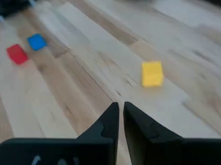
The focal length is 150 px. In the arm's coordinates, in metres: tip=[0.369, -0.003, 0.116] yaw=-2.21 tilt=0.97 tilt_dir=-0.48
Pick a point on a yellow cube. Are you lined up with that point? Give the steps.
Yellow cube: at (152, 73)
Going straight down, the gripper lands at: (134, 144)
Gap right in the picture: about 0.037 m
Gap up in the picture: about 0.096 m
Picture right, in the arm's axes = (cos(yaw), sin(yaw)) = (cos(-2.21), sin(-2.21)) = (-0.597, -0.803)
Picture up, in the arm's axes = (-sin(yaw), cos(yaw)) = (0.803, -0.597)
Move = gap right * picture right + gap up * picture up = 0.037 * (-0.597, -0.803) + 0.096 * (0.803, -0.597) = (0.055, -0.087) m
Target = tip + move = (0.369, -0.003) + (0.055, -0.087) = (0.424, -0.090) m
Length of the move = sqrt(0.055^2 + (-0.087)^2) = 0.103 m
Lined up (within 0.02 m)? 0.103 >= 0.02, so no
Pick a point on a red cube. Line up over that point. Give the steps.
Red cube: at (16, 53)
Going straight down, the gripper lands at: (134, 144)
Gap right in the picture: about -0.228 m
Gap up in the picture: about 0.183 m
Picture right, in the arm's axes = (cos(yaw), sin(yaw)) = (cos(-2.21), sin(-2.21)) = (-0.597, -0.803)
Picture up, in the arm's axes = (-sin(yaw), cos(yaw)) = (0.803, -0.597)
Move = gap right * picture right + gap up * picture up = -0.228 * (-0.597, -0.803) + 0.183 * (0.803, -0.597) = (0.283, 0.074) m
Target = tip + move = (0.369, -0.003) + (0.283, 0.074) = (0.652, 0.071) m
Length of the move = sqrt(0.283^2 + 0.074^2) = 0.293 m
Lined up before the move (within 0.02 m)? 0.293 >= 0.02, so no
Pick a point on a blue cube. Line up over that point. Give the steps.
Blue cube: at (37, 41)
Going straight down, the gripper lands at: (134, 144)
Gap right in the picture: about -0.198 m
Gap up in the picture: about 0.226 m
Picture right, in the arm's axes = (cos(yaw), sin(yaw)) = (cos(-2.21), sin(-2.21)) = (-0.597, -0.803)
Picture up, in the arm's axes = (-sin(yaw), cos(yaw)) = (0.803, -0.597)
Move = gap right * picture right + gap up * picture up = -0.198 * (-0.597, -0.803) + 0.226 * (0.803, -0.597) = (0.300, 0.024) m
Target = tip + move = (0.369, -0.003) + (0.300, 0.024) = (0.669, 0.021) m
Length of the move = sqrt(0.300^2 + 0.024^2) = 0.301 m
Lined up before the move (within 0.02 m)? 0.301 >= 0.02, so no
